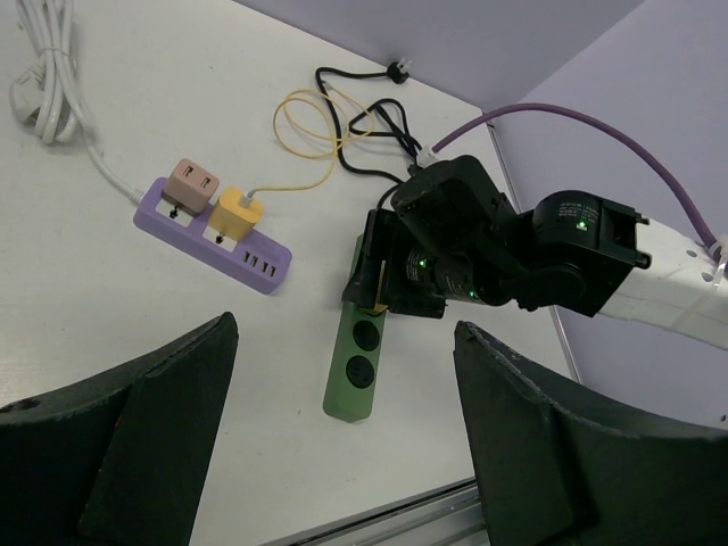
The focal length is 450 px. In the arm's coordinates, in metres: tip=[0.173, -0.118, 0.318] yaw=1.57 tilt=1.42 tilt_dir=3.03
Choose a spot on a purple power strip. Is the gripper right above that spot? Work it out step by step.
Purple power strip: at (258, 262)
Going straight down, the gripper lands at: (136, 439)
Gap right in the image ≈ 0.072 m
Gap up in the image ≈ 0.182 m
Image right, in the arm's axes = (cos(yaw), sin(yaw)) = (cos(1.57), sin(1.57)) = (0.001, 1.000)
Image up, in the arm's axes = (-sin(yaw), cos(yaw)) = (-1.000, 0.001)
Move = gap right × image right + gap up × image up = 0.072 × (0.001, 1.000) + 0.182 × (-1.000, 0.001) = (-0.182, 0.072) m
New position = tip + move = (0.173, -0.118) + (-0.182, 0.072) = (-0.009, -0.046) m
Distance to move = √((-0.182)² + 0.072²) = 0.196 m
Lined up (within 0.02 m)? 0.196 ≥ 0.02, so no
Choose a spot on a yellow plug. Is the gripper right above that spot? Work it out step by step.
Yellow plug: at (231, 218)
Going straight down, the gripper lands at: (136, 439)
Gap right in the image ≈ 0.026 m
Gap up in the image ≈ 0.201 m
Image right, in the arm's axes = (cos(yaw), sin(yaw)) = (cos(1.57), sin(1.57)) = (0.001, 1.000)
Image up, in the arm's axes = (-sin(yaw), cos(yaw)) = (-1.000, 0.001)
Move = gap right × image right + gap up × image up = 0.026 × (0.001, 1.000) + 0.201 × (-1.000, 0.001) = (-0.201, 0.026) m
New position = tip + move = (0.173, -0.118) + (-0.201, 0.026) = (-0.028, -0.092) m
Distance to move = √((-0.201)² + 0.026²) = 0.203 m
Lined up (within 0.02 m)? 0.203 ≥ 0.02, so no
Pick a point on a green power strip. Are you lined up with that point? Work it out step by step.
Green power strip: at (355, 361)
Going straight down, the gripper lands at: (136, 439)
Gap right in the image ≈ 0.198 m
Gap up in the image ≈ 0.100 m
Image right, in the arm's axes = (cos(yaw), sin(yaw)) = (cos(1.57), sin(1.57)) = (0.001, 1.000)
Image up, in the arm's axes = (-sin(yaw), cos(yaw)) = (-1.000, 0.001)
Move = gap right × image right + gap up × image up = 0.198 × (0.001, 1.000) + 0.100 × (-1.000, 0.001) = (-0.100, 0.198) m
New position = tip + move = (0.173, -0.118) + (-0.100, 0.198) = (0.073, 0.080) m
Distance to move = √((-0.100)² + 0.198²) = 0.222 m
Lined up (within 0.02 m)? 0.222 ≥ 0.02, so no
